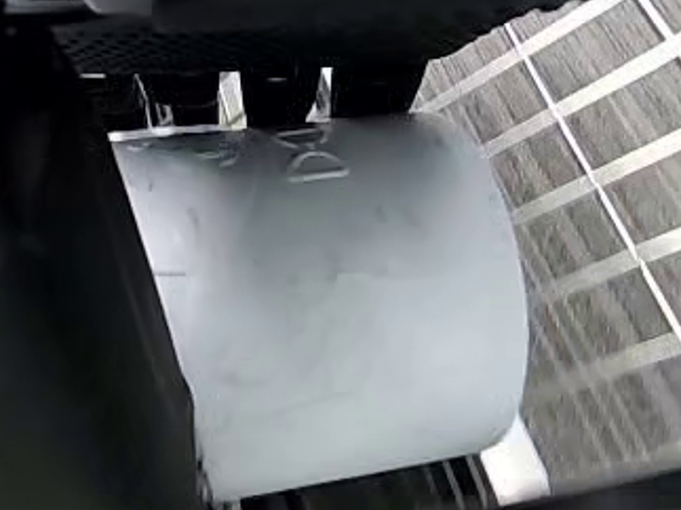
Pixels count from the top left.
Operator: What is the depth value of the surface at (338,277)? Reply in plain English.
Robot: In camera coordinates, the surface at (338,277) has a depth of 0.089 metres.
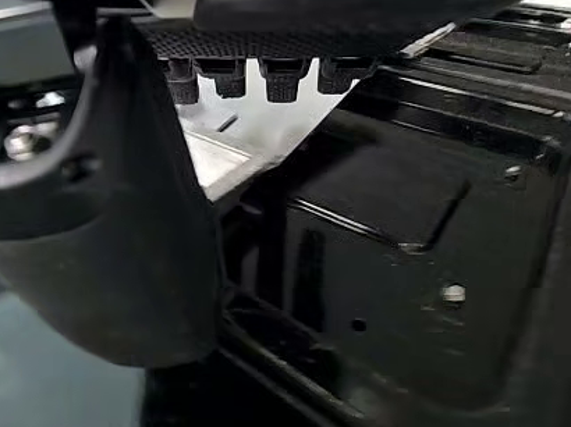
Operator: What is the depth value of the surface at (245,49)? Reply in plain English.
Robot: In camera coordinates, the surface at (245,49) has a depth of 0.079 metres.
